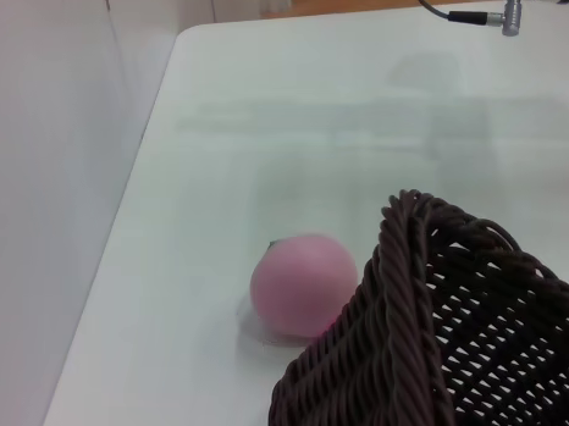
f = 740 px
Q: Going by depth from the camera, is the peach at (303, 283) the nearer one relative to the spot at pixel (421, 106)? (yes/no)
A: Yes
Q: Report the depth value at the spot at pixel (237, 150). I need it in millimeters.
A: Around 617 millimeters
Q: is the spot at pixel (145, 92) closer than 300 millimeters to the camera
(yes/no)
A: No
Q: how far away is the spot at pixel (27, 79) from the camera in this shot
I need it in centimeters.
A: Around 41.9 centimeters
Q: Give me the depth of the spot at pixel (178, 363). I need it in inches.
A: Around 17.7 inches
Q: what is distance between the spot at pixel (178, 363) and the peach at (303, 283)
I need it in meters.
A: Around 0.094 meters
